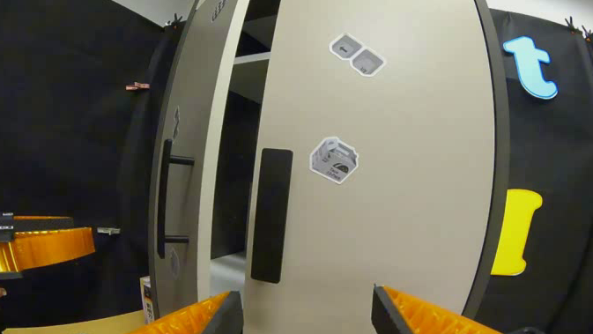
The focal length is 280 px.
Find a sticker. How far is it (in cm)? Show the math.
Pixel: (332, 157)
Edge pixels: (316, 148), (352, 172)
Size in the image = sqrt((352 - 316)**2 + (172 - 148)**2) = 43 px
Real size ~ 3.7 cm
Depth = focal length * real size / size in the image = 280 * 3.7 / 43 = 24.1 cm
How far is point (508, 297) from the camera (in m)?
0.621
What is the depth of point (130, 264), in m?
0.978
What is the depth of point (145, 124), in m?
1.071
